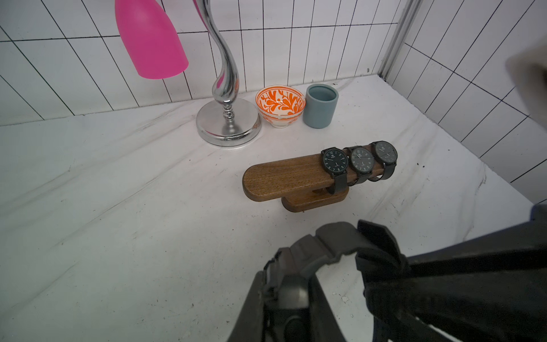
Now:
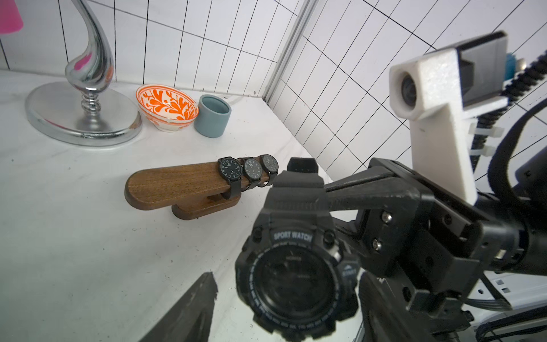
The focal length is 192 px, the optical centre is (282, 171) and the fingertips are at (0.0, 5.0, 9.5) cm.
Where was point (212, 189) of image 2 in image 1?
[314, 184]
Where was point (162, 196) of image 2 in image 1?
[269, 189]
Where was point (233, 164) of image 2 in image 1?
[337, 155]
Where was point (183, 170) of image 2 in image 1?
[287, 163]
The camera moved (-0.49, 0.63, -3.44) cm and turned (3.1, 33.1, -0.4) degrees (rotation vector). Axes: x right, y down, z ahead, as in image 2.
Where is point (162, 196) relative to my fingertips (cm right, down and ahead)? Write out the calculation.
Same point in image 1: (269, 189)
Lens distortion: small
Corrected for the turn = (269, 189) rotated by (-3.1, -33.1, 0.4) degrees = (137, 205)
Shift in x = 137 - 162 = -25 px
Pixels from centre = 137 - 282 = -145 px
Depth = (focal length * move right - pixels from centre * move ahead) / shift = (192 * (-0.49) - (-145) * (-3.44)) / (-25) = (-94.08 - 498.8) / (-25) = -592.88 / (-25) = 23.7 cm
Right of the camera ~ -14.9 cm
Down from the camera ~ 2.9 cm
Offset = (right, down, depth) - fingertips = (-14.9, 2.9, 23.7) - (0.0, 5.0, 9.5) = (-14.9, -2.1, 14.2) cm
Would the fingertips close on that exact spot? no
